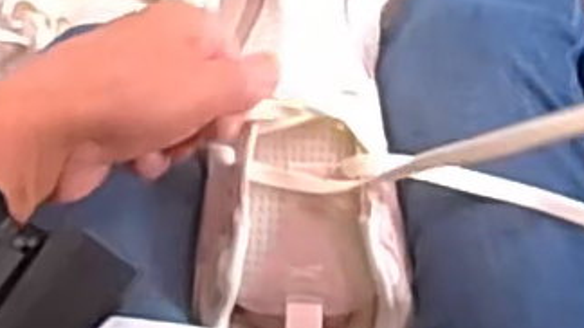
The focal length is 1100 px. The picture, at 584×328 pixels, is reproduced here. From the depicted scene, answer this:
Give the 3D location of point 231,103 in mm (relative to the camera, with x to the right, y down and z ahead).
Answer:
(-22, -22, 404)

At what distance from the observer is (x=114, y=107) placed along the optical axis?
35.6 centimetres

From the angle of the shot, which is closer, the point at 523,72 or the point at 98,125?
the point at 98,125

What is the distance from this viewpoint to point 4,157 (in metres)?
0.339

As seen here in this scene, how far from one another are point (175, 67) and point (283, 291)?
0.463 feet

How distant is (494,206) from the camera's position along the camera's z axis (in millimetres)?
474

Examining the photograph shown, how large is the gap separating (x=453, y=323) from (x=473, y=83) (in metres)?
0.106

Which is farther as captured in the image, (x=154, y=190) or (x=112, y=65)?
(x=154, y=190)

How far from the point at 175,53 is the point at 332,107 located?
0.109 m

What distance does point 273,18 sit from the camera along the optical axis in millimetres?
484

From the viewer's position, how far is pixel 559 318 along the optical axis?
47.1cm

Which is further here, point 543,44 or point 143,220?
point 543,44

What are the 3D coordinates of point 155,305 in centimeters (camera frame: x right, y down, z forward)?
(-5.9, 6.1, 47.0)

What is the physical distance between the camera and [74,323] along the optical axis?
1.165 feet

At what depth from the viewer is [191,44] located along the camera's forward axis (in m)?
0.392

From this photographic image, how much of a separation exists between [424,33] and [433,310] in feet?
0.418

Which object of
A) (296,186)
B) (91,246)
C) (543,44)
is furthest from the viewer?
(543,44)

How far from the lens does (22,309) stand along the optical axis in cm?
34.3

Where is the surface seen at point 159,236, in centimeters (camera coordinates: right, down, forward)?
(-5.8, 3.2, 47.6)

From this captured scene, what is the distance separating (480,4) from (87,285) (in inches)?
9.84

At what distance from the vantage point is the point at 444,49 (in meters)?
0.505

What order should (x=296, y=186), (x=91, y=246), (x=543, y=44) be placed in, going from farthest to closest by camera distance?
(x=543, y=44) > (x=296, y=186) > (x=91, y=246)

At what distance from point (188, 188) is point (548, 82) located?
170mm
